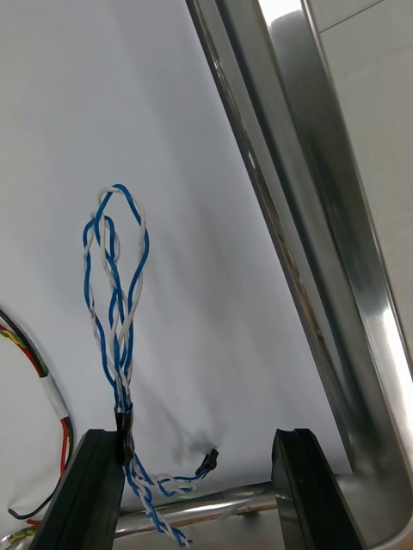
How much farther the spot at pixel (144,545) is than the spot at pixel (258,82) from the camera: 3 in.
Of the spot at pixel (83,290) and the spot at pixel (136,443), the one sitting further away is the spot at pixel (136,443).
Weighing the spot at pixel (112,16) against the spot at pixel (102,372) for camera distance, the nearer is the spot at pixel (112,16).
